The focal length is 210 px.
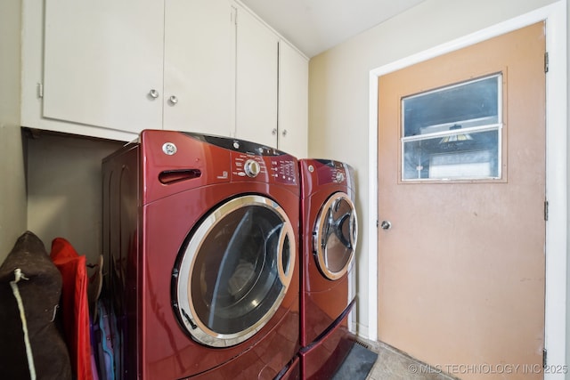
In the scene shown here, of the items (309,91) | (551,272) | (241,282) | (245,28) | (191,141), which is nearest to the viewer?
(191,141)

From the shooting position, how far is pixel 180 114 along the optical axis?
1089 mm

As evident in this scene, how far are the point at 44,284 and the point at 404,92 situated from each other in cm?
195

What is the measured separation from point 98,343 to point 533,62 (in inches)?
94.9

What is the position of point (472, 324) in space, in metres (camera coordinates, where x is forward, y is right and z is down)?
(1.24, 1.12, 0.81)

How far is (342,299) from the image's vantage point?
1.35 meters

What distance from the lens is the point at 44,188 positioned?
99 cm

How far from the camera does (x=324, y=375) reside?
1178 millimetres

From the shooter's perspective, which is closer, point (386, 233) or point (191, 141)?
point (191, 141)

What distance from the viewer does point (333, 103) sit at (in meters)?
1.83

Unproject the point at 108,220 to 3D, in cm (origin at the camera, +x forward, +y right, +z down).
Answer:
(95, -81, 14)

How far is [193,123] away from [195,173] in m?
0.63

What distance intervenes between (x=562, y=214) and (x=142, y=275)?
5.90ft

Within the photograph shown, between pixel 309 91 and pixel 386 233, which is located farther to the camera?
pixel 309 91

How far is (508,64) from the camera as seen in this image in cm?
113

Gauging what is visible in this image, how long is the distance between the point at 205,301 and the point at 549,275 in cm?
162

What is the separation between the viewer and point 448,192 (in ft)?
4.30

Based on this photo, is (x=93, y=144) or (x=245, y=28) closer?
(x=93, y=144)

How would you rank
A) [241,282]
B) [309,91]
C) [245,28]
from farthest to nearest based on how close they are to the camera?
[309,91]
[245,28]
[241,282]

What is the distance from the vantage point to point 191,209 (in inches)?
24.8

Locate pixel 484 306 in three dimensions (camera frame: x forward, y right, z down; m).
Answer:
(1.20, 1.16, 0.68)

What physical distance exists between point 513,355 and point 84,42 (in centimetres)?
254

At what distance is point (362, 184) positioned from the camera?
167cm
